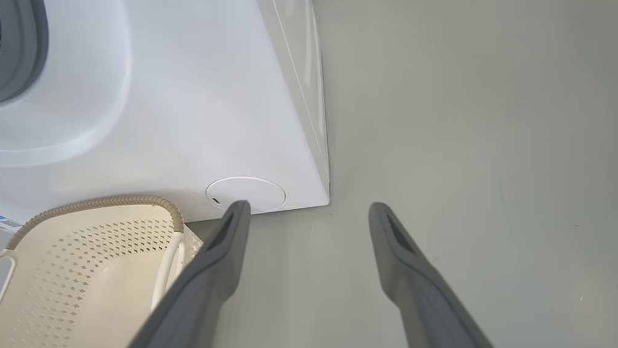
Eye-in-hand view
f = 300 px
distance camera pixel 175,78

228mm.

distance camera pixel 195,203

413mm.

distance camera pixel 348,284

389mm.

